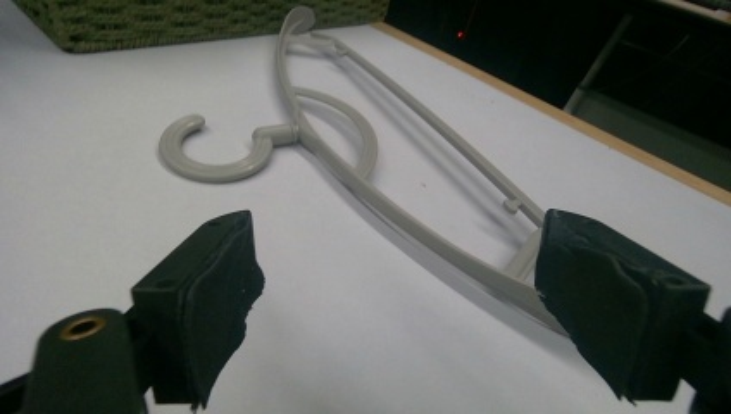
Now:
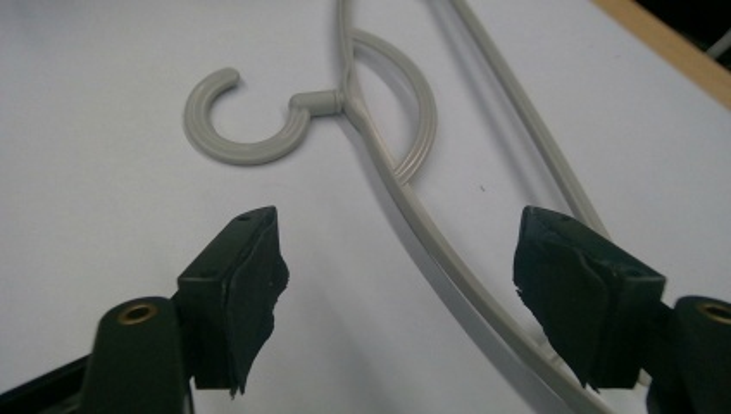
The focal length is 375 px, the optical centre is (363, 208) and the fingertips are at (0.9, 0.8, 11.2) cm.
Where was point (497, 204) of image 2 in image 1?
[439, 195]
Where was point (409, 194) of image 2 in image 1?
[370, 185]
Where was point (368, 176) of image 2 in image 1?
[331, 181]
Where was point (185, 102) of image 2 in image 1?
[159, 138]
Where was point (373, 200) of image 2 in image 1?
[340, 196]
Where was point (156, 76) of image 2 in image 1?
[125, 124]
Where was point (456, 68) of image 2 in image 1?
[380, 110]
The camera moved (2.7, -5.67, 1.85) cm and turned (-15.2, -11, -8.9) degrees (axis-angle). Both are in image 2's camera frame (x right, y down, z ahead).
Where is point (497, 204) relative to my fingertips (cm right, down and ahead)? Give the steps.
Same point in image 1: (439, 195)
Lens distortion: small
Corrected for the turn = (439, 195) rotated by (15.2, 11, 8.9) degrees = (533, 108)
Disparity in y = 108 - 204 = -96 px
Pixels from centre = 108 - 208 = -100 px
Depth = (focal length * move down - pixels from centre * move ahead) / disparity = (375 * (-5.67) - (-100) * 1.85) / (-96) = (-2126.25 - (-185)) / (-96) = -1941.25 / (-96) = 20.2 cm
Right of the camera = (x - centre x) * depth / focal length = (497 - 363) * 20.2 / 375 = 7.2 cm
Down from the camera = (y - centre y) * depth / focal length = (204 - 208) * 20.2 / 375 = -0.2 cm
From the fingertips = (right, down, depth) - fingertips = (7.2, -0.2, 20.2) - (0.9, 0.8, 11.2) = (6.3, -1.0, 9.0) cm
Would the fingertips close on that exact spot? no
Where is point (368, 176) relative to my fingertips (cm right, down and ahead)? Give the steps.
Same point in image 1: (331, 181)
Lens distortion: small
Corrected for the turn = (331, 181) rotated by (15.2, 11, 8.9) degrees = (417, 77)
Disparity in y = 77 - 176 = -99 px
Pixels from centre = 77 - 208 = -131 px
Depth = (focal length * move down - pixels from centre * move ahead) / disparity = (375 * (-5.67) - (-131) * 1.85) / (-99) = (-2126.25 - (-242.35)) / (-99) = -1883.9 / (-99) = 19.0 cm
Right of the camera = (x - centre x) * depth / focal length = (368 - 363) * 19.0 / 375 = 0.3 cm
Down from the camera = (y - centre y) * depth / focal length = (176 - 208) * 19.0 / 375 = -1.6 cm
From the fingertips = (right, down, depth) - fingertips = (0.3, -1.6, 19.0) - (0.9, 0.8, 11.2) = (-0.6, -2.4, 7.8) cm
Would the fingertips close on that exact spot? no
